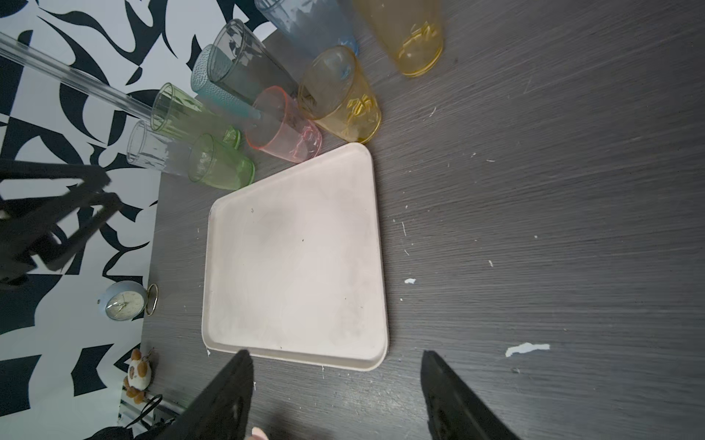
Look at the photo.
viewer distance to the plush toy near (138, 372) (cm)	54
which farther the small clock near (126, 300) vs the tray near (293, 258)	small clock
distance from camera to the point at (184, 375) (cm)	50
front-most of the point at (511, 359), the point at (250, 65)	point at (511, 359)
straight-line distance the point at (455, 14) to the small clock near (126, 300) (cm)	81
spatial distance the tray near (293, 258) to the point at (182, 230) (cm)	38
the point at (182, 230) z-depth (cm)	60
